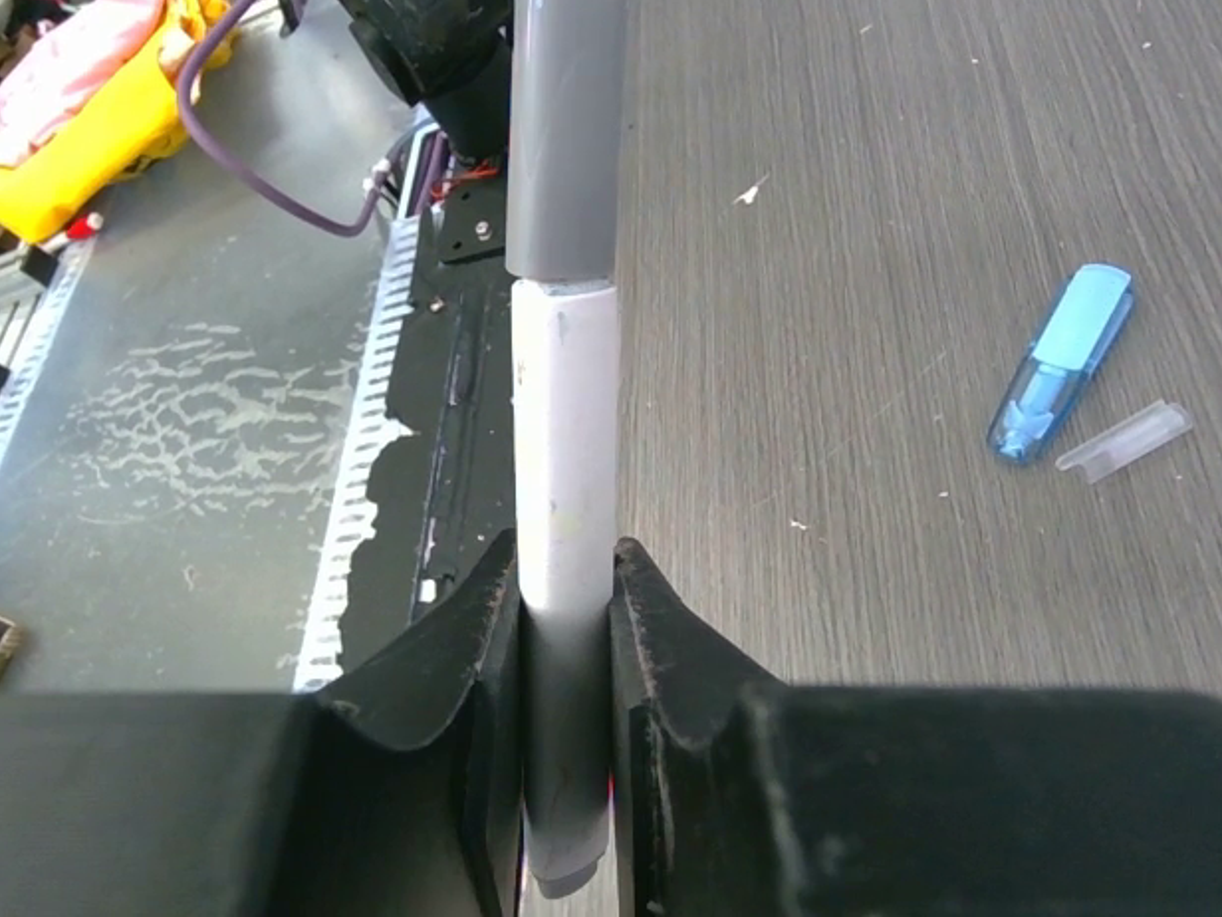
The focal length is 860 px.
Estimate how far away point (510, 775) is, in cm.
10.1
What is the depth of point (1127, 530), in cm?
30.1
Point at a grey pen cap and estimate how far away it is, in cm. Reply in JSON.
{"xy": [570, 4], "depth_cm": 8.6}
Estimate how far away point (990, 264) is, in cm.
37.1
